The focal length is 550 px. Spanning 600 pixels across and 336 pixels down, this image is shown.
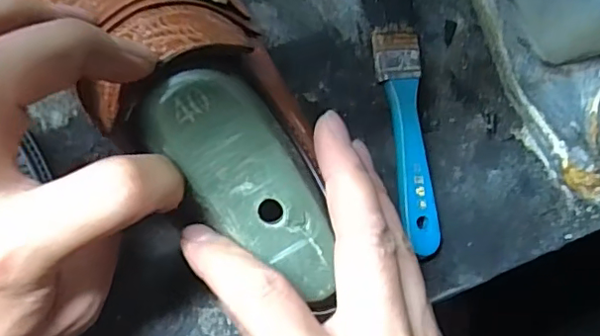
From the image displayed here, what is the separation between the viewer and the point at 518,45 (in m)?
0.299

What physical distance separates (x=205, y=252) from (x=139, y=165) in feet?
0.141

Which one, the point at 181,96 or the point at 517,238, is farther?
the point at 517,238

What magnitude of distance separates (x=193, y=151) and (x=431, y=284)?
0.159 metres

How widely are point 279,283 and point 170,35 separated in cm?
10.1

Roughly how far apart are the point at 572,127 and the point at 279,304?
189 millimetres

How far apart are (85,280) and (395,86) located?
18.2 cm

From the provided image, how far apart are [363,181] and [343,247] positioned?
0.028 meters

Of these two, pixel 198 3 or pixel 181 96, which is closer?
pixel 181 96

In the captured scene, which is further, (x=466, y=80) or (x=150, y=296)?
(x=466, y=80)

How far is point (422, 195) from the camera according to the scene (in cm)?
29.3

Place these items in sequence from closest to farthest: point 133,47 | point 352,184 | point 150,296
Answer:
point 133,47
point 352,184
point 150,296

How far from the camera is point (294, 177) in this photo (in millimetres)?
219

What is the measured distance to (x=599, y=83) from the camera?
0.283 m

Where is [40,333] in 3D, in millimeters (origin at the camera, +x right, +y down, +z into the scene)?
(-96, 62, 208)

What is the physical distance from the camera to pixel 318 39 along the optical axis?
12.50 inches

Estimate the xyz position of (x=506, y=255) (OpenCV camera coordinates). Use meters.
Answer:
(0.118, 0.050, 0.304)

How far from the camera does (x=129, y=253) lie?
11.18 inches

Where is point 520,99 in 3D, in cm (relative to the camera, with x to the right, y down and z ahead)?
(12.5, -3.9, 30.8)

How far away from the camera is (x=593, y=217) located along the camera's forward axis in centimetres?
31.0

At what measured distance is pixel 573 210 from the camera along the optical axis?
31.1 centimetres

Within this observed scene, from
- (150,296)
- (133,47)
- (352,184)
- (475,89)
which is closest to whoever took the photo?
(133,47)

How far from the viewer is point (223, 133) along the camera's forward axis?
21.2 centimetres
